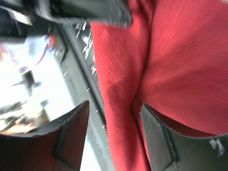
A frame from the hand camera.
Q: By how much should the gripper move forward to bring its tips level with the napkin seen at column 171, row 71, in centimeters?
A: About 2cm
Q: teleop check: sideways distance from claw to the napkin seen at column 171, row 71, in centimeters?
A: Right by 6cm
